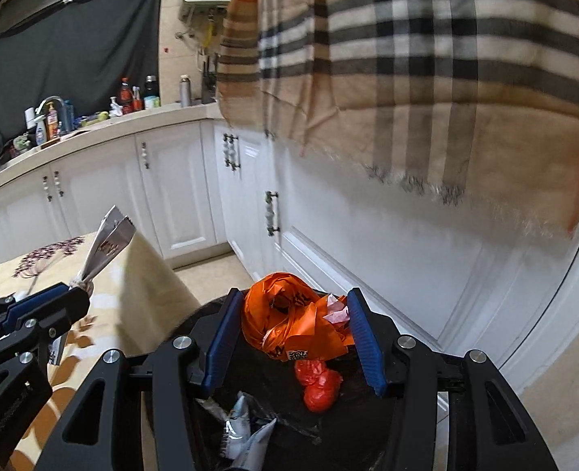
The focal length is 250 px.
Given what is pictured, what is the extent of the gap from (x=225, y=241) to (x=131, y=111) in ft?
3.407

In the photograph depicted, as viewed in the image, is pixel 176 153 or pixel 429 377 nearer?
pixel 429 377

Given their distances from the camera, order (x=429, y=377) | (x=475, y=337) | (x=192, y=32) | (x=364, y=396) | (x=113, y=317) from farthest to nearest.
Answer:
(x=192, y=32) → (x=364, y=396) → (x=475, y=337) → (x=113, y=317) → (x=429, y=377)

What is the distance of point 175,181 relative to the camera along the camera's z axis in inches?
39.98

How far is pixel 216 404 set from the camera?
0.270 metres

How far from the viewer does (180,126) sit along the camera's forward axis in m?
0.920

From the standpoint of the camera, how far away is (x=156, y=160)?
92.9 cm

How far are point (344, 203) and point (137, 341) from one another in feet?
1.117

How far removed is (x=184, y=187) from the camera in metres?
1.054

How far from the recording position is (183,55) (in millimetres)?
1148

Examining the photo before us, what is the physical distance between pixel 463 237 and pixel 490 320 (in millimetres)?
102

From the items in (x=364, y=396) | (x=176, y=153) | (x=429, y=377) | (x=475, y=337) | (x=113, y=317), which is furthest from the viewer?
(x=176, y=153)

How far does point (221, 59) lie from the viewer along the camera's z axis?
1.309 ft

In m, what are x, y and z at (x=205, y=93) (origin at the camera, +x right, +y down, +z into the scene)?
(-0.479, -0.798, 1.199)

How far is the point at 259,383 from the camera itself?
29.8 cm

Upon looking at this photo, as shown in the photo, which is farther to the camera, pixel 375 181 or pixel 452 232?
pixel 375 181

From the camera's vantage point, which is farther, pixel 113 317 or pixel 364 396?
pixel 364 396

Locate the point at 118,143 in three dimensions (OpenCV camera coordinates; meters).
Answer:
(-0.711, -0.376, 0.808)

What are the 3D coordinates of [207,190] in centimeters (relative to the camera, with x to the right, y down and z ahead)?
(-38.5, -21.0, 111.9)

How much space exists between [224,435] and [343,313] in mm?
273

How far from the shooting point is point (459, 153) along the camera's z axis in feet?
0.530

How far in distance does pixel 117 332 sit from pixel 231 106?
1.457 ft

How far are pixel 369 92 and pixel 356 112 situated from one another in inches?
1.18
